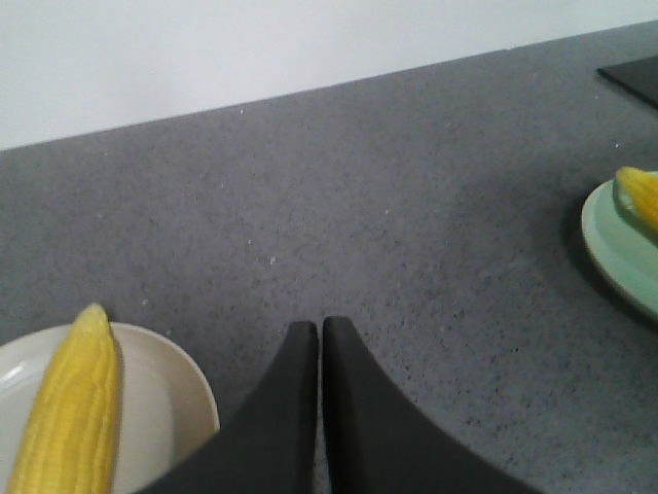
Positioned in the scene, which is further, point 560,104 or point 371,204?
point 560,104

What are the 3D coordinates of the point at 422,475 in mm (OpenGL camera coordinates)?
(12, -31, -62)

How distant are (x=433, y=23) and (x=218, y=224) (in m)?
0.391

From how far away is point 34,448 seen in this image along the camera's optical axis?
11.06 inches

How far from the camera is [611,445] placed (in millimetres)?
310

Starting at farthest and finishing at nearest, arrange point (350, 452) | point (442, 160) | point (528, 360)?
point (442, 160), point (528, 360), point (350, 452)

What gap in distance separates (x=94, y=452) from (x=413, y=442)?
281 millimetres

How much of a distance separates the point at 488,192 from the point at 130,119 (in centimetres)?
39.7

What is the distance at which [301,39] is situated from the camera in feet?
1.947

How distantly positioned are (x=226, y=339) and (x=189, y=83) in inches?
13.01

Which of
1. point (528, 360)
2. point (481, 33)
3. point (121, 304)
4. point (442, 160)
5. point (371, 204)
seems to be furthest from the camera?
point (481, 33)

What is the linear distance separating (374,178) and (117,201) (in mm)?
247

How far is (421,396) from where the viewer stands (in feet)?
1.095

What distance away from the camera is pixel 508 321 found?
0.377 m

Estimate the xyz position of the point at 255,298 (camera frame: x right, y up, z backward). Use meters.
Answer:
(-0.049, -0.062, -0.394)

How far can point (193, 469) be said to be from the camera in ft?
0.213

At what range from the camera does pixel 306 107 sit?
1.977 ft

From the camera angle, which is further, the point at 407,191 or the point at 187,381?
the point at 407,191

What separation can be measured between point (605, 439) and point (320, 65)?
48.1cm

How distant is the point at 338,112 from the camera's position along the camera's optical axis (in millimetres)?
594

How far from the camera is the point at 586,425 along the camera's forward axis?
1.049 ft

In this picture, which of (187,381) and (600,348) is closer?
(187,381)

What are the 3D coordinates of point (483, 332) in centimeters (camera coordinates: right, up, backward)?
(11.9, -8.2, -37.0)
